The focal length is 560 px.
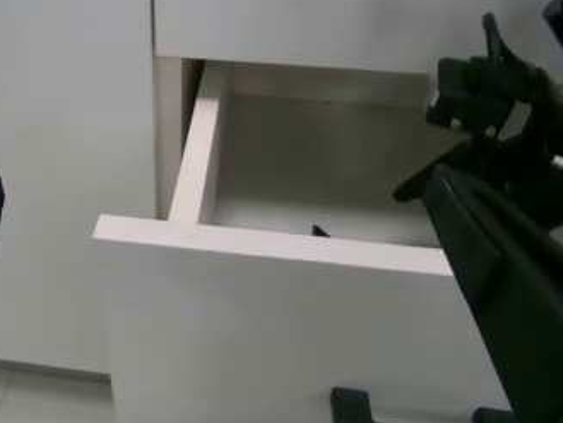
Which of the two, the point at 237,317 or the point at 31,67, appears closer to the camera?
the point at 237,317

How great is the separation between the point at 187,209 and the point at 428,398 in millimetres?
181

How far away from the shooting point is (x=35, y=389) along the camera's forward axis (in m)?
0.681

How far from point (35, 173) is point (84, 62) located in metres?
0.120

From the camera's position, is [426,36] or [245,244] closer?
[245,244]

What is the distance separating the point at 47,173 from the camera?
18.14 inches

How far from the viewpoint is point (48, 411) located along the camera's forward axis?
0.667 m

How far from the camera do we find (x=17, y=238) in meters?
0.506

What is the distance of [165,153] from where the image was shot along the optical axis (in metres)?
0.447

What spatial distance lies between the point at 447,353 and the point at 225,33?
9.81 inches

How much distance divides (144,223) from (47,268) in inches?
12.45

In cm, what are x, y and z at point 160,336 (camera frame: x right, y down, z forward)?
(-6.6, 6.9, 29.8)

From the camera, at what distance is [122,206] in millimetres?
482

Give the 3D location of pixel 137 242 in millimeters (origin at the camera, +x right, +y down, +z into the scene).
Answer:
(-67, 15, 254)

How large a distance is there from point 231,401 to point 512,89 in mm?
244

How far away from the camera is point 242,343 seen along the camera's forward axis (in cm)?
30.2

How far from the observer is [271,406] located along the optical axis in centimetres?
35.0

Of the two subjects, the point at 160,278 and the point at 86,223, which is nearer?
the point at 160,278

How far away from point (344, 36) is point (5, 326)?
46.8 cm

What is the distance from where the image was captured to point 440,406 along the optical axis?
1.152 feet

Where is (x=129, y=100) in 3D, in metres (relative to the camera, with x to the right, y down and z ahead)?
(-0.117, -0.086, 0.421)
